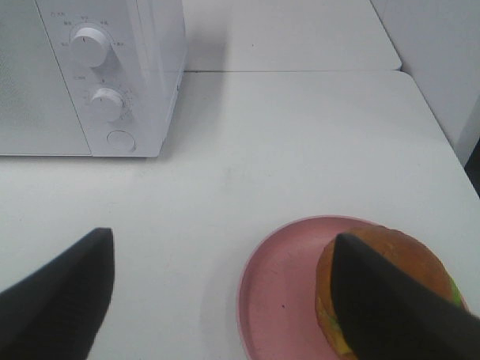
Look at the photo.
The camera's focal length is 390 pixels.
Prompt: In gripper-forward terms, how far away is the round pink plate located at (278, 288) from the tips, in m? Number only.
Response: 0.222

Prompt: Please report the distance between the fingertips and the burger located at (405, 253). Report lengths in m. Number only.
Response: 0.235

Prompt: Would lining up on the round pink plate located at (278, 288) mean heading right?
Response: Yes

